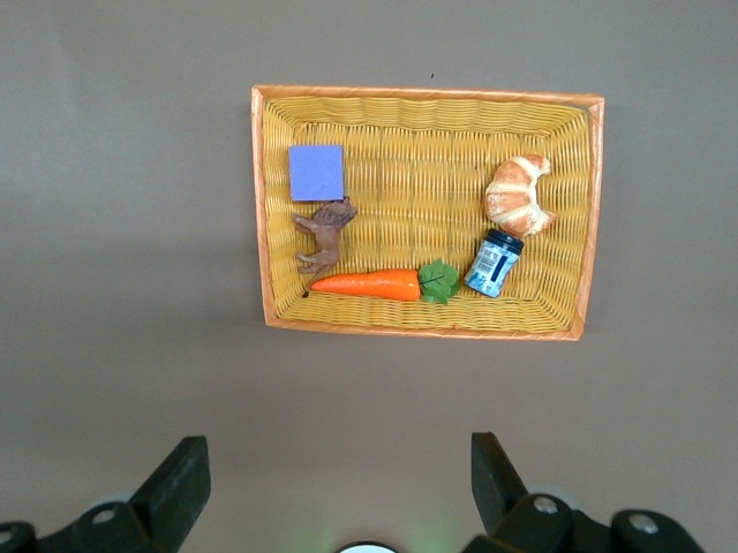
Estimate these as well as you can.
Does the spot at (519, 313) sit beyond the 50 inches mark from the camera? Reply YES or NO. NO.
Estimate how far from the lens the spot at (305, 449) is. 25.7 inches.
what is distance of the spot at (362, 326) to the camera 21.7 inches.
From this vantage point, how far off is the spot at (435, 394)? 24.8 inches.
